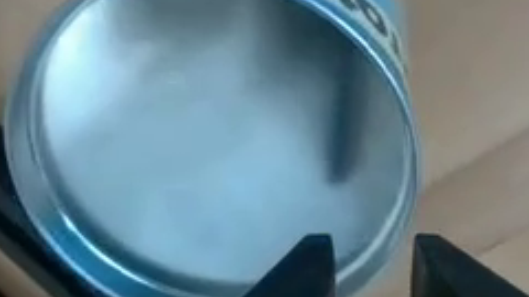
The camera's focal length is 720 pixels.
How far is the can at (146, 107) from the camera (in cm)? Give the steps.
Real size: about 6.2 cm
Endpoints: (6, 120), (406, 84)
Apparent size = sqrt((406 - 6)^2 + (120 - 84)^2) = 402 px
Depth = focal length * real size / apparent size = 720 * 6.2 / 402 = 11.1 cm
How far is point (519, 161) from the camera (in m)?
0.22
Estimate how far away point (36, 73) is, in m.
0.11
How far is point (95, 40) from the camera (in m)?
0.11
